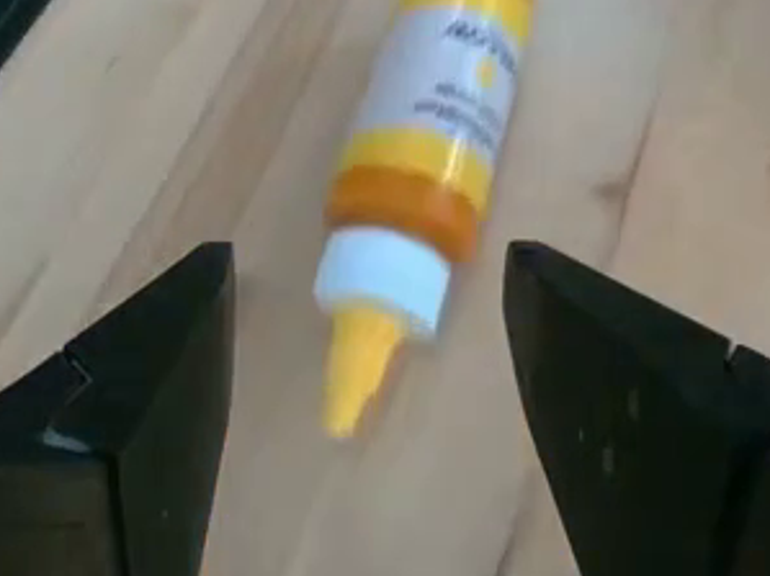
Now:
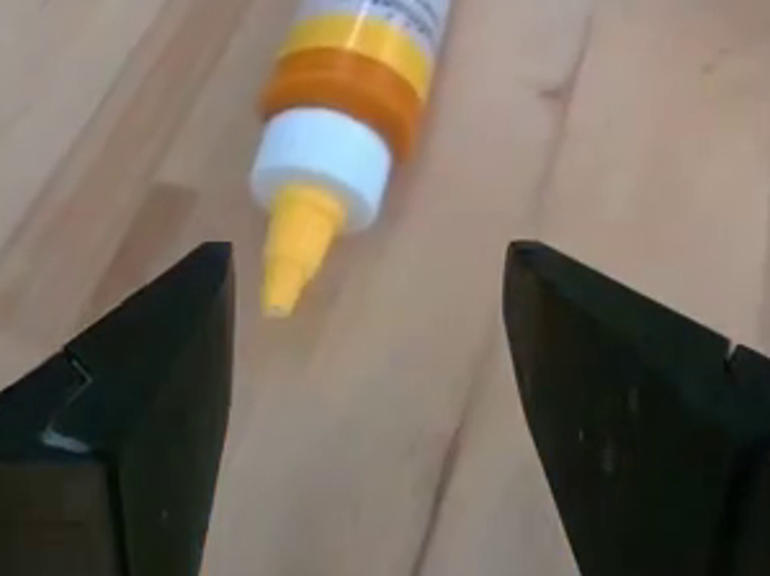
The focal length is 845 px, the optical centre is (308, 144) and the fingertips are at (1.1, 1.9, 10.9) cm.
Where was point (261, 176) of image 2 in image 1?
[325, 294]
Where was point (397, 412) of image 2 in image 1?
[449, 525]
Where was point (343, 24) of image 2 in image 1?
[406, 139]
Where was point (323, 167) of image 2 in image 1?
[385, 292]
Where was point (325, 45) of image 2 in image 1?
[389, 162]
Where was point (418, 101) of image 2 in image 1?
[476, 212]
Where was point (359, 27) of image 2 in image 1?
[421, 142]
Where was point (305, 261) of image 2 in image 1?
[365, 382]
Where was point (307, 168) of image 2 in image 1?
[369, 293]
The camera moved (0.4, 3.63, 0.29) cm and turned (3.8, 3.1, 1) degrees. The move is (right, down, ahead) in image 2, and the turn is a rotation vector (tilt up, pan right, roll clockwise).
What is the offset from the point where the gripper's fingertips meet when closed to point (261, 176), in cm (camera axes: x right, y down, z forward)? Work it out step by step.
Same point in image 1: (325, 294)
Lens distortion: small
Corrected for the turn = (325, 294) rotated by (-3.8, -3.1, -1) degrees = (282, 353)
Shift in y = 353 - 176 = 177 px
Pixels from centre = 353 - 144 = 209 px
Depth = (focal length * move down - pixels from centre * move ahead) / shift = (845 * 3.63 - 209 * 0.29) / 177 = (3067.35 - 60.61) / 177 = 3006.74 / 177 = 17.0 cm
Right of the camera = (x - centre x) * depth / focal length = (261 - 308) * 17.0 / 845 = -0.9 cm
Down from the camera = (y - centre y) * depth / focal length = (176 - 144) * 17.0 / 845 = 0.6 cm
From the fingertips = (right, down, depth) - fingertips = (-0.9, 0.6, 17.0) - (1.1, 1.9, 10.9) = (-2.0, -1.3, 6.1) cm
Between the fingers? no
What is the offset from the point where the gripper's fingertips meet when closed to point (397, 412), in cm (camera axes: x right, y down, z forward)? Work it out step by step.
Same point in image 1: (449, 525)
Lens distortion: small
Corrected for the turn = (449, 525) rotated by (-3.8, -3.1, -1) degrees = (413, 589)
Shift in y = 589 - 412 = 177 px
Pixels from centre = 589 - 144 = 445 px
Depth = (focal length * move down - pixels from centre * move ahead) / shift = (845 * 3.63 - 445 * 0.29) / 177 = (3067.35 - 129.05) / 177 = 2938.3 / 177 = 16.6 cm
Right of the camera = (x - centre x) * depth / focal length = (397 - 308) * 16.6 / 845 = 1.7 cm
Down from the camera = (y - centre y) * depth / focal length = (412 - 144) * 16.6 / 845 = 5.3 cm
From the fingertips = (right, down, depth) - fingertips = (1.7, 5.3, 16.6) - (1.1, 1.9, 10.9) = (0.6, 3.4, 5.7) cm
Between the fingers? no
